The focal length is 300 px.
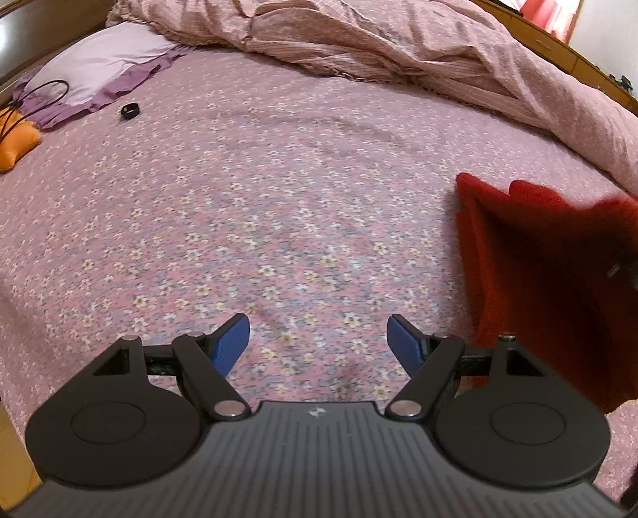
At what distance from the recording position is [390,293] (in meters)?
0.22

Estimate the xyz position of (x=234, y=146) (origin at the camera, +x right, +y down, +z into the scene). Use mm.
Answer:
(-96, -118, 312)

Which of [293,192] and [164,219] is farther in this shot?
[293,192]

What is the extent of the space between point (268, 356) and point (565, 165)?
637 mm

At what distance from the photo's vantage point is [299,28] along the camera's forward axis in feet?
1.43

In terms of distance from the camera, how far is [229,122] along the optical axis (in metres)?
0.34

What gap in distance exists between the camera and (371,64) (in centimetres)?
47.5

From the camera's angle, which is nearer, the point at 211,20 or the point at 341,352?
the point at 341,352

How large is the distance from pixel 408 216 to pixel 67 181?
15.07 inches

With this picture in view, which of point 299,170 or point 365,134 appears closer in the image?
point 299,170

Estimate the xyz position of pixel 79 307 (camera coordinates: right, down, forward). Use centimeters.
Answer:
(-18.9, 4.5, 17.7)

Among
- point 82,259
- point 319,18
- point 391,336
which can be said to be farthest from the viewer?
point 319,18

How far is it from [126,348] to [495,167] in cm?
45.8

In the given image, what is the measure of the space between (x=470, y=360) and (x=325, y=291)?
0.455 ft

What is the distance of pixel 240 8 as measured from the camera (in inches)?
19.22

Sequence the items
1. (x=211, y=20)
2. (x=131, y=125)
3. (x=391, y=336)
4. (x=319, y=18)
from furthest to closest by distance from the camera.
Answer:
1. (x=211, y=20)
2. (x=319, y=18)
3. (x=131, y=125)
4. (x=391, y=336)

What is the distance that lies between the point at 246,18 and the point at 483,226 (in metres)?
0.64

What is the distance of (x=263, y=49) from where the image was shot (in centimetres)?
48.0

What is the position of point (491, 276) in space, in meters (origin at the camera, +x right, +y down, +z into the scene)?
(0.134, 0.020, 0.204)

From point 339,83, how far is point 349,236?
1.118 ft

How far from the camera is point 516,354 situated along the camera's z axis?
0.08 meters

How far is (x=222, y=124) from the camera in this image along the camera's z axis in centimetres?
33.8

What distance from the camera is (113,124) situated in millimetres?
321
